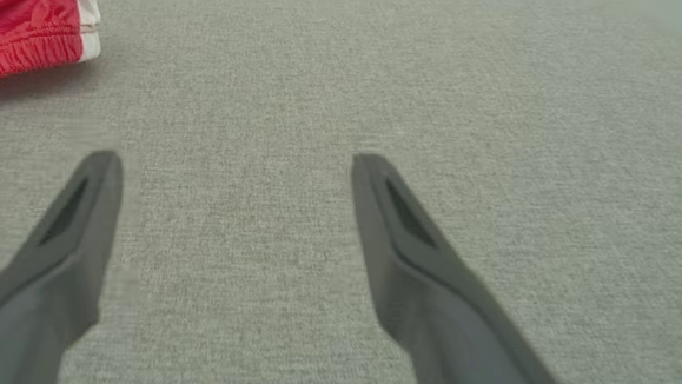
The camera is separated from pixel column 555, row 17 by 408 mm.
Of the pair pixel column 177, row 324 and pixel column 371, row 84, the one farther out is pixel column 371, row 84.
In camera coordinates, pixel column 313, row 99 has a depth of 285 mm.
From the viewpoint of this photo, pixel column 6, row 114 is 243 mm away.
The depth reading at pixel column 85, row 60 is 258 mm.
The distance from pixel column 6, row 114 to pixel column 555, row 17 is 346 mm.
